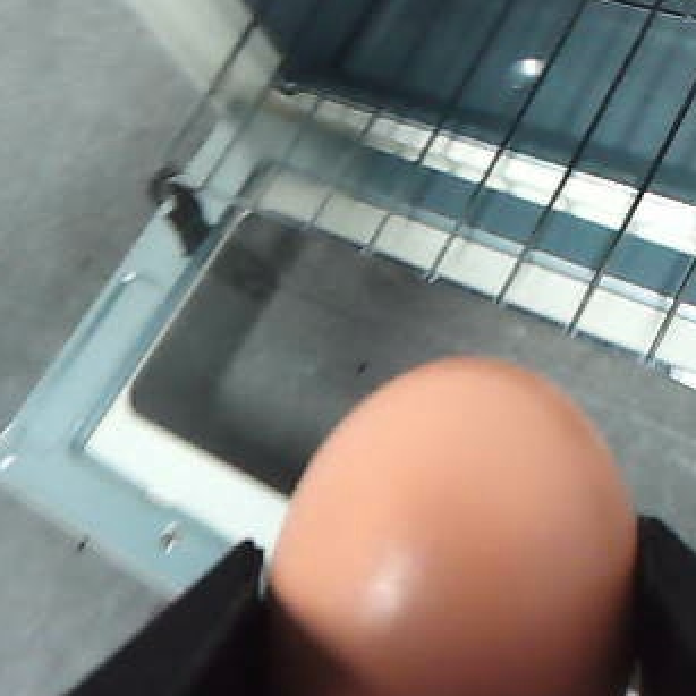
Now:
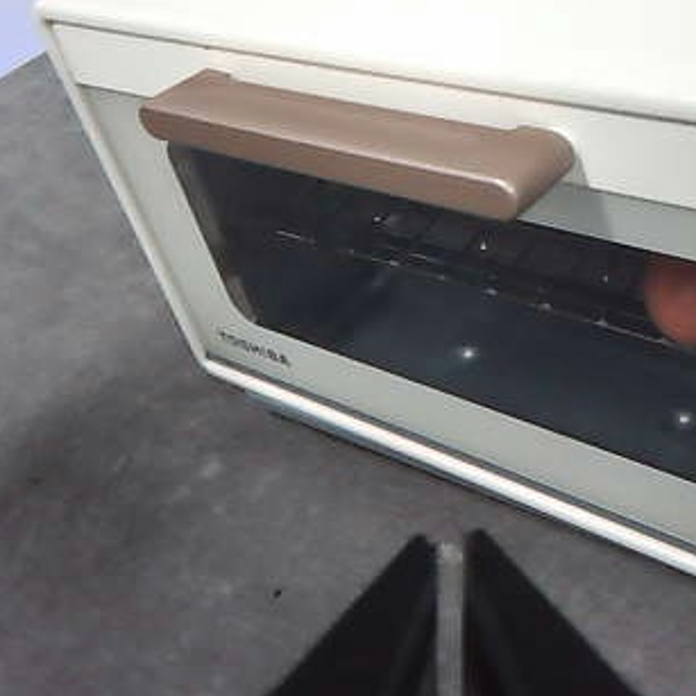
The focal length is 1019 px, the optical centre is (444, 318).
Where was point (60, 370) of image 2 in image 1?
[76, 127]
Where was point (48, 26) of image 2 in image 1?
out of view
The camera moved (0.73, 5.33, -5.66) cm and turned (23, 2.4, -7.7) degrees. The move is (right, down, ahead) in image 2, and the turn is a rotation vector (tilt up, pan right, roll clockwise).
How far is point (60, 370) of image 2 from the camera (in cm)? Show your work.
In image 1: (76, 127)
Lens distortion: small
With the camera's turn undone = (76, 127) rotated by (-23, -2.4, 7.7) degrees = (30, 489)
Disparity in y = 489 − 370 = 119 px
Pixels from centre = 489 − 318 = 171 px
Depth = (focal length × move down − pixels from centre × move ahead) / disparity = (1019 × 5.33 − 171 × (-5.66)) / 119 = (5431.27 − (-967.86)) / 119 = 6399.13 / 119 = 53.8 cm
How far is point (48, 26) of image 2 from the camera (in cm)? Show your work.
In image 1: out of view, so can't triangulate
Depth ≈ 35.4 cm
